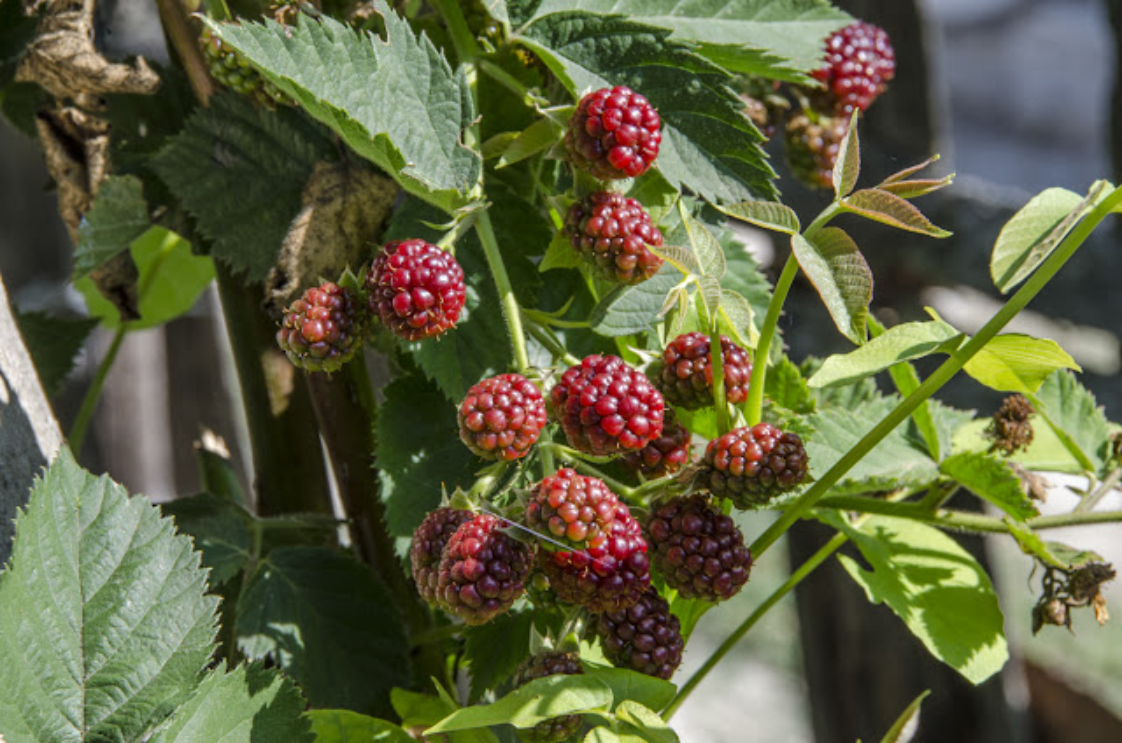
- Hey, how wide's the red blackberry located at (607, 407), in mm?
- ~20 millimetres.
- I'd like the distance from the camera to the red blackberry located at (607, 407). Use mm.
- ~298 millimetres.
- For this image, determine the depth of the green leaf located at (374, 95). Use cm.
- ~31.9 centimetres.
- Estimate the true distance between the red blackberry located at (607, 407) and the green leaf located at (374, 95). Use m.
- ~0.076 metres.
